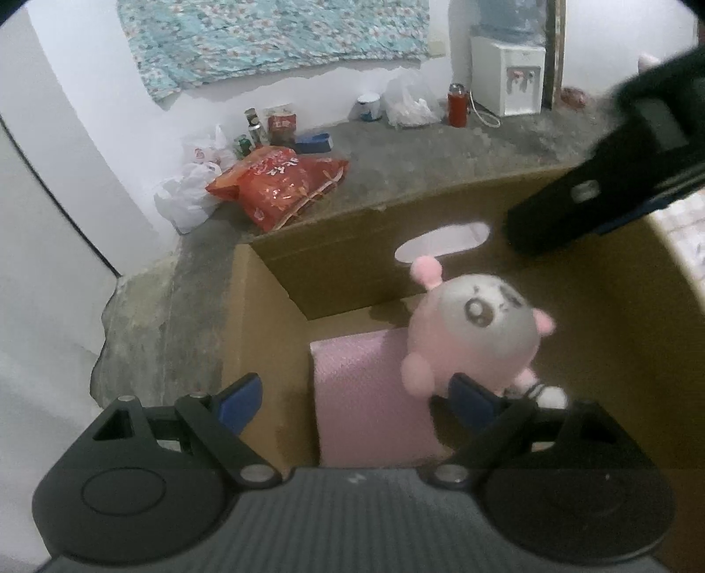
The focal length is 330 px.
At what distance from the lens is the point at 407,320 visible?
0.28m

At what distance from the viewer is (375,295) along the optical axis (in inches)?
11.34

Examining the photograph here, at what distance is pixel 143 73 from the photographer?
954mm

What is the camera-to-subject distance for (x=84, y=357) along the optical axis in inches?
29.28

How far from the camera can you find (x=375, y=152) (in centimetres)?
115.4

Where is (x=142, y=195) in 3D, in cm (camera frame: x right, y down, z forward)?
(-73.0, -35.4, 92.6)

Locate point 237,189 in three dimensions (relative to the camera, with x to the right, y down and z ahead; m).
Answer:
(-0.389, -0.364, 1.006)

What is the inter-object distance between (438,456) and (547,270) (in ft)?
0.65

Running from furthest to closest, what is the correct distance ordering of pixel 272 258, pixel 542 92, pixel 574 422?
pixel 542 92, pixel 272 258, pixel 574 422

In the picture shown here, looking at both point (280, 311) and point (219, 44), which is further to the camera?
point (219, 44)

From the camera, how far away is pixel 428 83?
1.25 m

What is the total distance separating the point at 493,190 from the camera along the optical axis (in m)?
0.21

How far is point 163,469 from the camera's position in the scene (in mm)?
53

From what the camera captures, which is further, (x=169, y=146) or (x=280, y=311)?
(x=169, y=146)

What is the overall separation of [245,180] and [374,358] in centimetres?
94.2

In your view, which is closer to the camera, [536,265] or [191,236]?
[536,265]

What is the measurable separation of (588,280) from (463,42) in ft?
4.68

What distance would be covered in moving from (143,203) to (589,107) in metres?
2.12

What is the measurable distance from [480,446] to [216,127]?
1450 mm

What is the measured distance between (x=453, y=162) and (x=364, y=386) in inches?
40.38

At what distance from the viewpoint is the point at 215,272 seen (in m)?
0.97

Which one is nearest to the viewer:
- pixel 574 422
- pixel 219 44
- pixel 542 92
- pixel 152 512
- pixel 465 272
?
pixel 152 512

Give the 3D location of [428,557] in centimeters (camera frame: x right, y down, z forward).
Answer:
(1.1, 3.9, 3.7)
